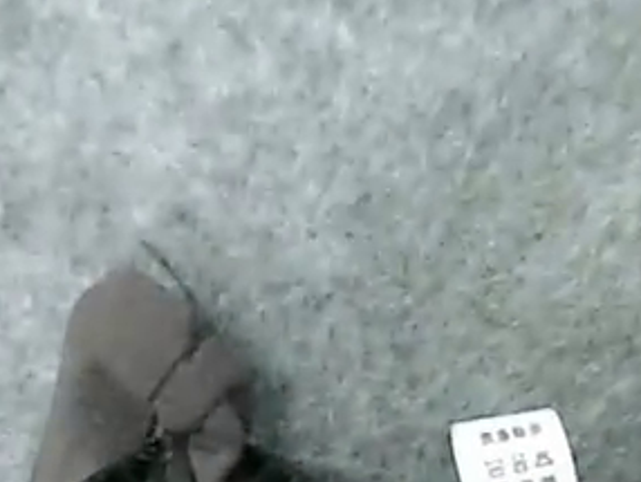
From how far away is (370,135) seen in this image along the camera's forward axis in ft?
0.41

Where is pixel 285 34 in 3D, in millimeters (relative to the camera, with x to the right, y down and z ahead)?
(-4, -24, 121)

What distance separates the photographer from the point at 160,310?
121mm

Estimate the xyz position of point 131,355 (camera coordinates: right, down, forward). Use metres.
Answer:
(-0.022, 0.013, 0.119)

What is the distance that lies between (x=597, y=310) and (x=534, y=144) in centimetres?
2.3

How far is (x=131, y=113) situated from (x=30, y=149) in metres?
0.01

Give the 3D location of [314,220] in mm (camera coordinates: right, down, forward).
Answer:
(-1, -2, 125)

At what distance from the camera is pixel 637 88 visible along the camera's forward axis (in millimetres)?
127

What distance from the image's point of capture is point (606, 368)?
0.13 m

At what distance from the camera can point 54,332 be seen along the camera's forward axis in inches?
4.85

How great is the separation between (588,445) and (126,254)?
0.213 ft

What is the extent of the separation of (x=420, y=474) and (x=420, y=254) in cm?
2.9

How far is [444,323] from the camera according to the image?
0.425 feet

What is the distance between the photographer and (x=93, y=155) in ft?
0.39

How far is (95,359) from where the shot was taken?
11.9 cm

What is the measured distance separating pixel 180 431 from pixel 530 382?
4.6cm

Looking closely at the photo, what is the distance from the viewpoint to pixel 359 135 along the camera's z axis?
12.4 cm

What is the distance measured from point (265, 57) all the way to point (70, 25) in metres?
0.02
